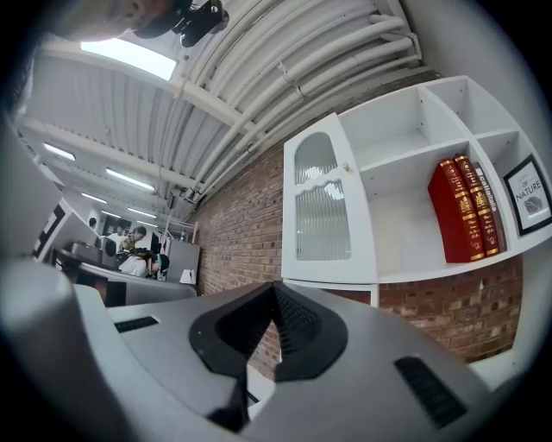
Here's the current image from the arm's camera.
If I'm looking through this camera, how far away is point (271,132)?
It's about 116.8 cm away.
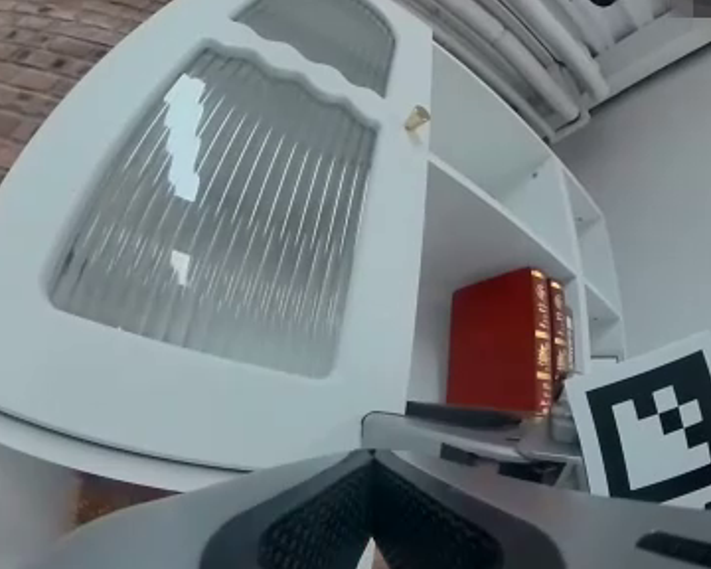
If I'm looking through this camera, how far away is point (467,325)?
It's about 49.9 cm away.
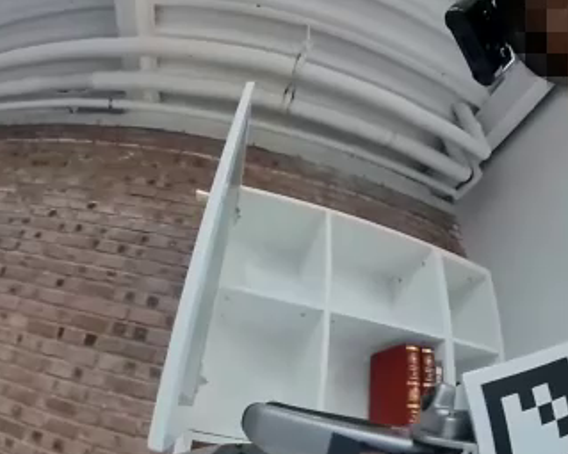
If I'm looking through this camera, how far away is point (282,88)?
It's about 128.8 cm away.
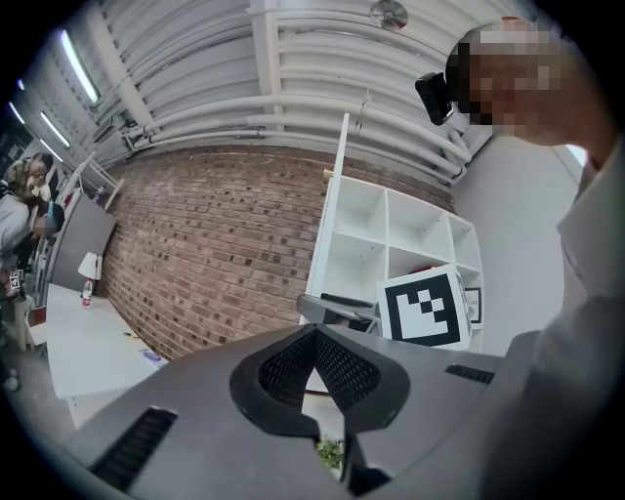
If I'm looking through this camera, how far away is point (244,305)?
It's about 75.4 cm away.
